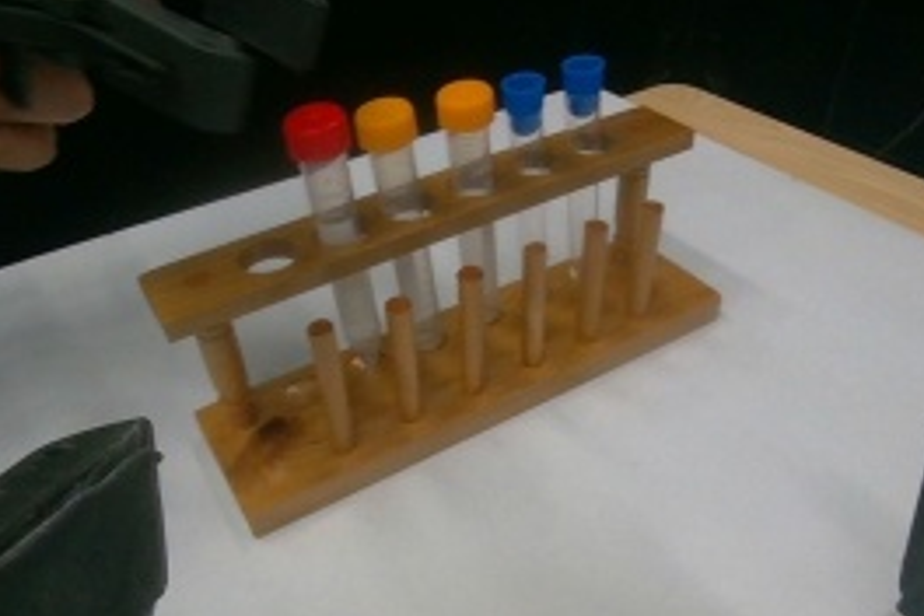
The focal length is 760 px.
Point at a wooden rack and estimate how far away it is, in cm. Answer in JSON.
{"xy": [316, 432], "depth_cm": 31.0}
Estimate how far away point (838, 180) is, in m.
0.503
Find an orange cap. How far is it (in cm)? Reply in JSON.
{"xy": [467, 99], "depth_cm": 27.4}
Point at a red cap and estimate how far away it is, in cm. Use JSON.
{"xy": [316, 134], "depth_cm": 24.6}
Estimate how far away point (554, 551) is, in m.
0.279
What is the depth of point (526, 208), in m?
0.309
